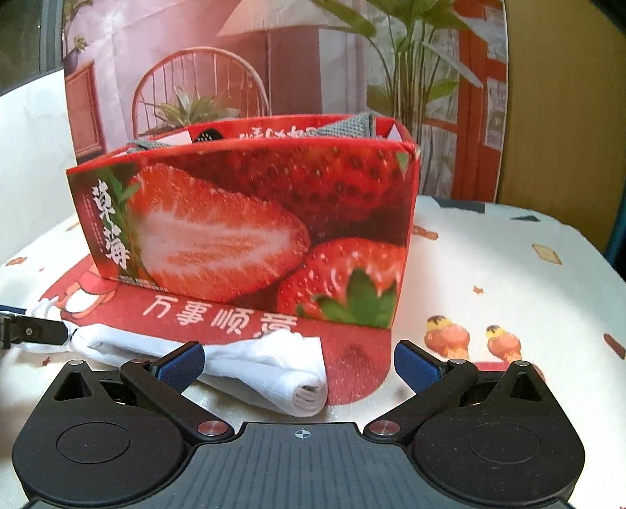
If you measured straight from the spot at (x=515, y=100) to the spot at (x=332, y=381) with a ruler, what would you get? Roughly is fine. Write numbers in words.
Answer: Twenty-four inches.
What's the distance to the spot at (x=262, y=132) from the camera position? Roughly is fine. Write numbers in words.
Answer: Fourteen inches.
Depth of the spot at (x=332, y=381) from the viewer? Roughly is fine. Write numbers in words.
Answer: Seven inches.
